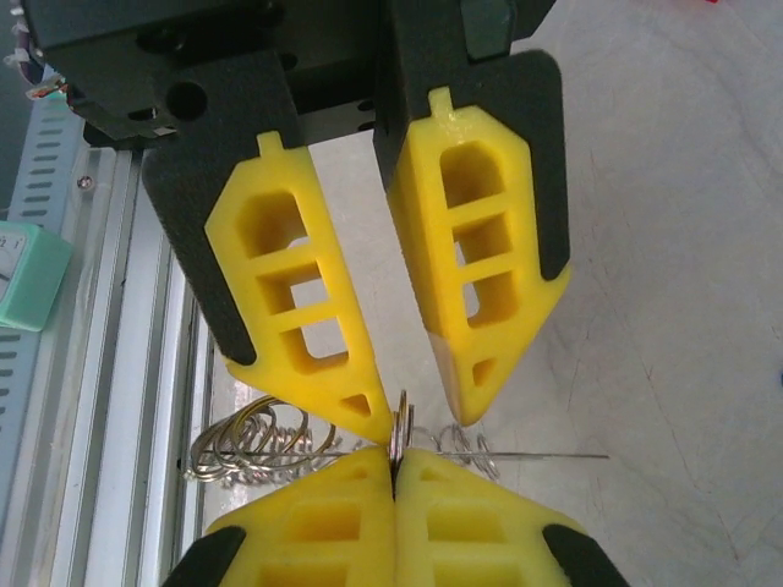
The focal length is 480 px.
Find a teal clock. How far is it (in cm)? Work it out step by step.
Position in the image: (33, 256)
Edges: (35, 225), (35, 330)
Apparent size = 330 - 225 = 105 px
Actual size ≈ 6.3 cm
Depth = focal length · actual size / apparent size = 480 · 6.3 / 105 = 28.8 cm
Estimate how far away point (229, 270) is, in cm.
8.1
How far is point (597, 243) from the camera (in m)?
0.300
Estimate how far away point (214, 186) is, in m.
0.077
